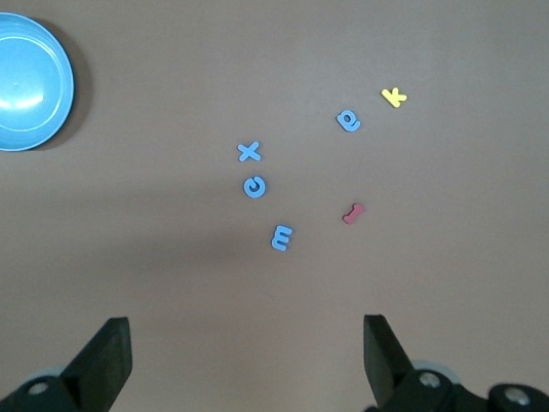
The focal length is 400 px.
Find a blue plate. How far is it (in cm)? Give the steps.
Location: (8, 77)
Opposite edges: (8, 13), (8, 150)
Apparent size = 150 - 13 = 137 px
Actual size ≈ 19.7 cm
Depth = focal length × actual size / apparent size = 400 × 19.7 / 137 = 57.5 cm
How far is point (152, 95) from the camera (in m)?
0.594
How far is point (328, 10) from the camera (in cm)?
57.4
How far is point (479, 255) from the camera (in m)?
0.611
